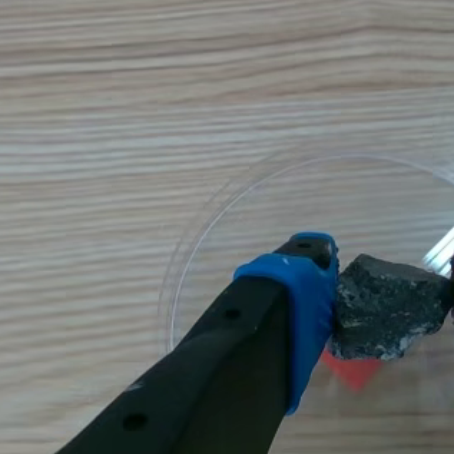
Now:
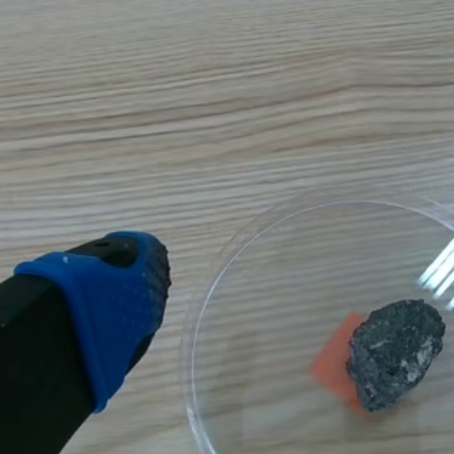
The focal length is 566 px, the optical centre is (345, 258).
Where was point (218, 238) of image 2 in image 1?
[210, 186]
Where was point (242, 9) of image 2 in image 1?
out of view
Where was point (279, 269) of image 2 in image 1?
[275, 224]
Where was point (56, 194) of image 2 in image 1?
[36, 128]
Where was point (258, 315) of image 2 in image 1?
hidden
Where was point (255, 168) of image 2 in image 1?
[255, 112]
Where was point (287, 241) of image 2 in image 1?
[285, 193]
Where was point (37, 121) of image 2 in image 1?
[20, 47]
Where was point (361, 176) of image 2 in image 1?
[372, 127]
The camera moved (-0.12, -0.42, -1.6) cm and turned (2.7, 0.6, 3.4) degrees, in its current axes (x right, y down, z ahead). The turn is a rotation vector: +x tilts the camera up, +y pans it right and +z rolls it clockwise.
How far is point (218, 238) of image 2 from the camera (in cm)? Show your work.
Same point in image 1: (210, 186)
Lens distortion: small
Corrected for the turn = (210, 186) rotated by (-2.7, -0.6, -3.4) degrees = (201, 221)
Parallax in x = 201 - 218 = -17 px
Pixels from centre = 201 - 345 = -144 px
Depth = (focal length * move right - pixels from centre * move ahead) / parallax = (566 * (-0.12) - (-144) * (-1.6)) / (-17) = (-67.92 - 230.4) / (-17) = -298.32 / (-17) = 17.5 cm
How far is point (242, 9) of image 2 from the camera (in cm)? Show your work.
Same point in image 1: out of view, so can't triangulate
Depth ≈ 19.9 cm
